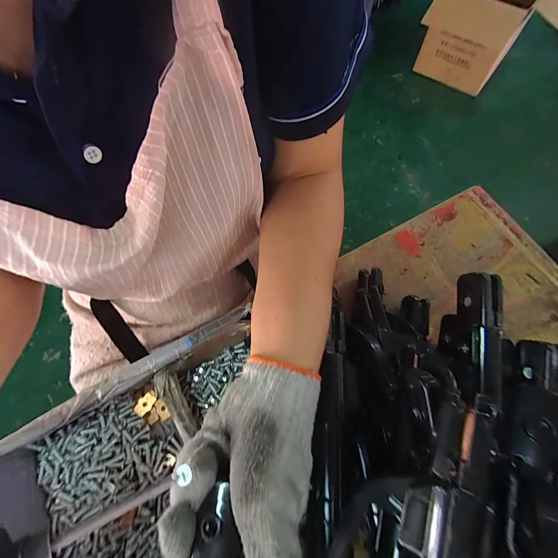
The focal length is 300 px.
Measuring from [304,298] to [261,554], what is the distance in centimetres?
14.7

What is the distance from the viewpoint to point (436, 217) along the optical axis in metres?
0.363

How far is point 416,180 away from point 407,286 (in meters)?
1.175

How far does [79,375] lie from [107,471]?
0.183 m

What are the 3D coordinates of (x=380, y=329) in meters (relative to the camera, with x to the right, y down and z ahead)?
(0.089, 0.044, 0.259)

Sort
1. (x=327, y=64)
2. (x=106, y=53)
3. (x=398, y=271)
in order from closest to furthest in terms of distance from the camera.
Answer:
(x=106, y=53) → (x=327, y=64) → (x=398, y=271)

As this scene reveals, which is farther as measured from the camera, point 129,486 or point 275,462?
point 129,486

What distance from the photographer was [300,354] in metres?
0.204

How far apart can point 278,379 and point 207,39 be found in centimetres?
19.2

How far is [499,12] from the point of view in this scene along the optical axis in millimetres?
1208

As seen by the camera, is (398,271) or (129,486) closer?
(129,486)

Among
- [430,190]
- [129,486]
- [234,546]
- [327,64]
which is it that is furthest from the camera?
[430,190]

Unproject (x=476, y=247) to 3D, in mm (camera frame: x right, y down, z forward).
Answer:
(229, -37, 346)

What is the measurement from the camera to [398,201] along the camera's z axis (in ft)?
4.212

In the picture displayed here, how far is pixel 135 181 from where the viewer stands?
0.176 metres

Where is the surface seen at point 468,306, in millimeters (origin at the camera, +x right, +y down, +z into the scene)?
(143, 21, 225)

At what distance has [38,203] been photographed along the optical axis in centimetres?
18.0

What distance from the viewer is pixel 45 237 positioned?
181 millimetres

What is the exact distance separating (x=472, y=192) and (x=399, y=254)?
13.4cm

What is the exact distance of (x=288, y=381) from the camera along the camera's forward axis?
19.1cm

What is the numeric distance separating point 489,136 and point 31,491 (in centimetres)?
184.3

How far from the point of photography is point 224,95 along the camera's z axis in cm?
17.3

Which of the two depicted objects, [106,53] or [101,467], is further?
[101,467]
